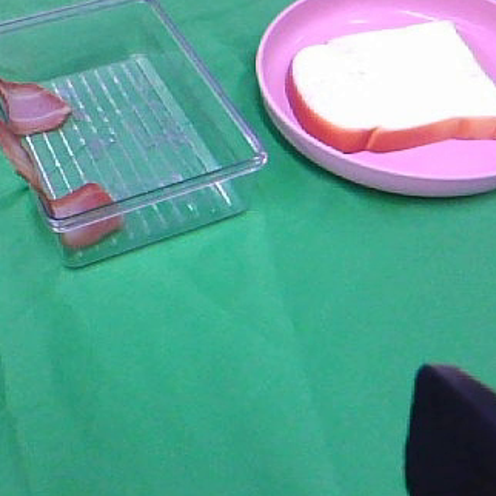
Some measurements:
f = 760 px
1. Is the bacon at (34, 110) to the right or left of the gripper in the image?
Left.
2. Which lateral side of the white bread slice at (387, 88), as seen in the photo, are the fingertips on?
Left.
